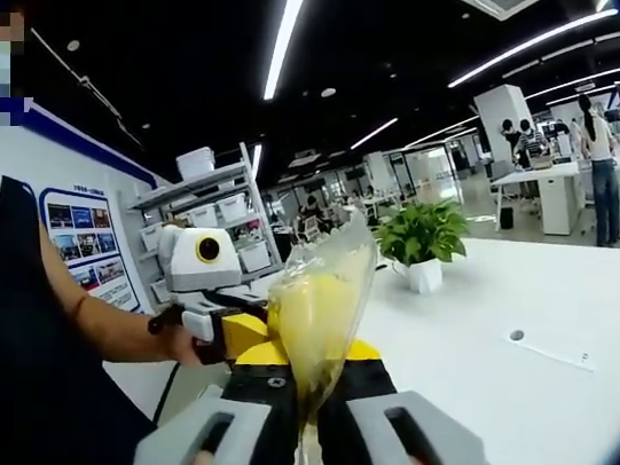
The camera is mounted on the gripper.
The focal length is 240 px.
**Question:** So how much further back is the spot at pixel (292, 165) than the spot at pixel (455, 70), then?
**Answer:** 3.09 m more distance.

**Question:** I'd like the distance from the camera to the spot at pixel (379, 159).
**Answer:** The camera is 6.00 m from the spot at pixel (379, 159).

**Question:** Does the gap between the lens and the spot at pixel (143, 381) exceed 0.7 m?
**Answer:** yes

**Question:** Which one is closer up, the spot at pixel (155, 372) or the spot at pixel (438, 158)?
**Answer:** The spot at pixel (155, 372) is nearer.

